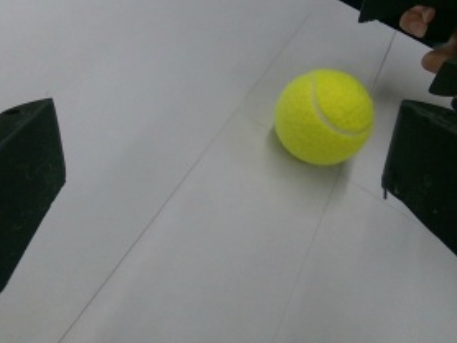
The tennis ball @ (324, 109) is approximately 2.4 inches in width.
